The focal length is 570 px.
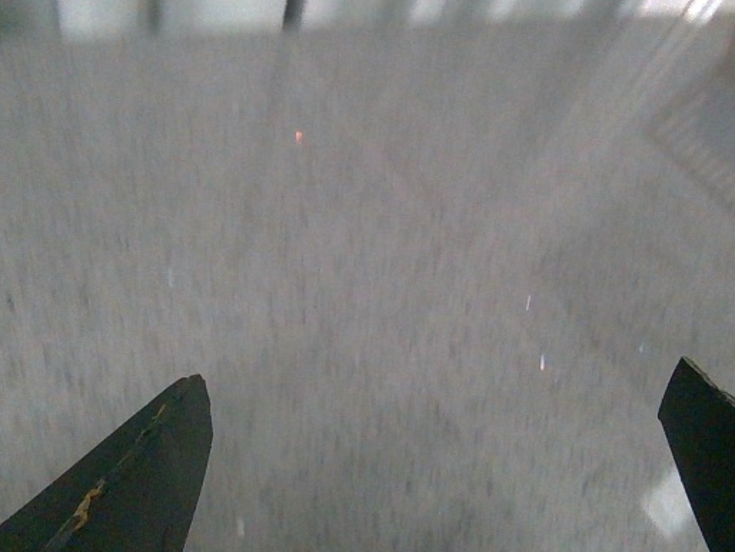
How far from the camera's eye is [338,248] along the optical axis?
1.057ft

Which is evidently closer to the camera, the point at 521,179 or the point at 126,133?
the point at 126,133

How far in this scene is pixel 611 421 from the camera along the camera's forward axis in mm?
301

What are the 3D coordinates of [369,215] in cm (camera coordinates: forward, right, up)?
(34.8, 0.1, 3.7)

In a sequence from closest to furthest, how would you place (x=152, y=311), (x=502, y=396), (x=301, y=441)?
1. (x=301, y=441)
2. (x=152, y=311)
3. (x=502, y=396)

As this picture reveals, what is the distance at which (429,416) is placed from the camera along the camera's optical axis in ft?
0.883

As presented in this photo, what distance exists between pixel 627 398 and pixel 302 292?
18.9 centimetres

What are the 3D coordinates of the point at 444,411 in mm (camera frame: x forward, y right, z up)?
(273, 37, -65)

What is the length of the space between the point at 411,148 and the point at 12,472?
305mm

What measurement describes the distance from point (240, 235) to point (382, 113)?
0.175m

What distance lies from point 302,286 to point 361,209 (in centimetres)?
7.7

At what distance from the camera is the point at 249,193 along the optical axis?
33.1 centimetres

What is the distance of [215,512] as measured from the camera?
0.214 m

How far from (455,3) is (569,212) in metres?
0.262

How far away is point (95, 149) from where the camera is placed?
1.046ft

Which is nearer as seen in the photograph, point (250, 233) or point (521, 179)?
point (250, 233)

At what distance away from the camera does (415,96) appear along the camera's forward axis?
0.459 meters

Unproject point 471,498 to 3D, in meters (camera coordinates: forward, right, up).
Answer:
(0.249, 0.045, -0.097)

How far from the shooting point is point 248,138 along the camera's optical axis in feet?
1.197

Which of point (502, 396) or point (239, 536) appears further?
point (502, 396)

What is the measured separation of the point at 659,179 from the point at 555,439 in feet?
1.050

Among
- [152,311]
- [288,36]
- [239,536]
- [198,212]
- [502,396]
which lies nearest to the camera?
[239,536]

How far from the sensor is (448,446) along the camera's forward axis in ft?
0.860
